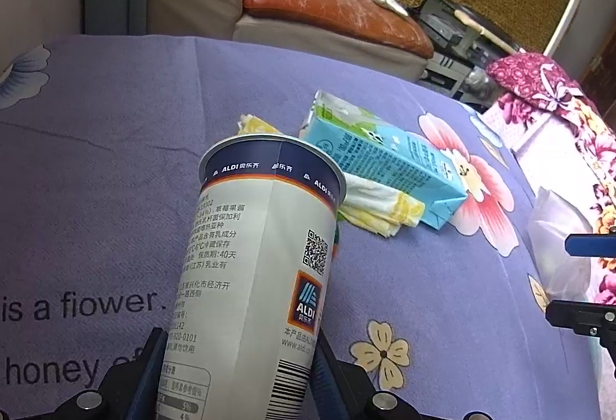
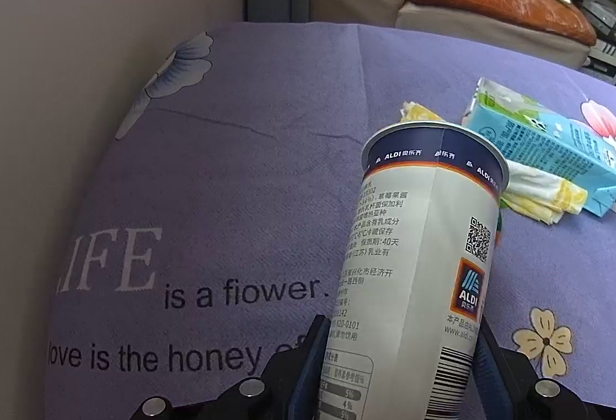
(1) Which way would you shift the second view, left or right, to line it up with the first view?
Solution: left
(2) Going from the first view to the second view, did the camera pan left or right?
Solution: left
